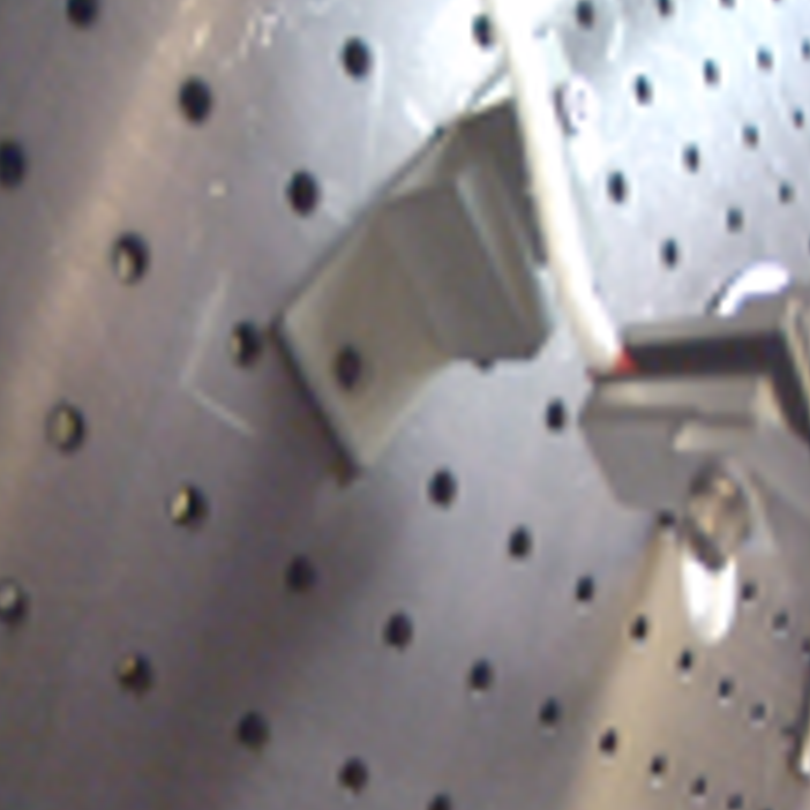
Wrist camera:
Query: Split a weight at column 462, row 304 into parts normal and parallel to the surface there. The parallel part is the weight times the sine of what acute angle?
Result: ~88°
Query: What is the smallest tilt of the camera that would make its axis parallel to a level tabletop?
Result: ~57°
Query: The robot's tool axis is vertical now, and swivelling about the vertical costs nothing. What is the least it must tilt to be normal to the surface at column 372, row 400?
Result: ~3°
